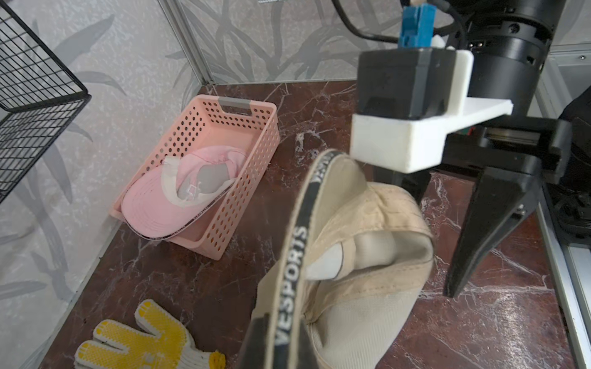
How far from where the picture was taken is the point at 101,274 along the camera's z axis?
498 mm

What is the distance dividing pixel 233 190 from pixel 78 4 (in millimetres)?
435

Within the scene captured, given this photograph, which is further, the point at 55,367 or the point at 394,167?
the point at 55,367

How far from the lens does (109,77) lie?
1.787 ft

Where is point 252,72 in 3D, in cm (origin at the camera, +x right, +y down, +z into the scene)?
(-12.6, -30.3, 79.0)

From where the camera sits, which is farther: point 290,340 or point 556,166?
point 556,166

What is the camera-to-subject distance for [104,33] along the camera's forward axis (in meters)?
0.53

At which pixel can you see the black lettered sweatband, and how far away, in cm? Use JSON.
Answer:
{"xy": [296, 254], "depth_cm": 7.7}

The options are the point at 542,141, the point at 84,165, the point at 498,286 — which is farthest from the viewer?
the point at 84,165

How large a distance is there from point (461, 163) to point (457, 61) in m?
0.07

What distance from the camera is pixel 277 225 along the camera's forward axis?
0.49 m

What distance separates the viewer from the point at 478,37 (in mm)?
176

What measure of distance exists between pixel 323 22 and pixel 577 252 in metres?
0.59

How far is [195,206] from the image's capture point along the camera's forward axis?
1.496 feet

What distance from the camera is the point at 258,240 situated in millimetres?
480

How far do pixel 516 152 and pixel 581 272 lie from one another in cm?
34.6

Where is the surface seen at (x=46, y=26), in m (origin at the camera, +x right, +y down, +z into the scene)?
(-0.417, -0.247, 0.430)

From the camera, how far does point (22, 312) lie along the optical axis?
429 mm
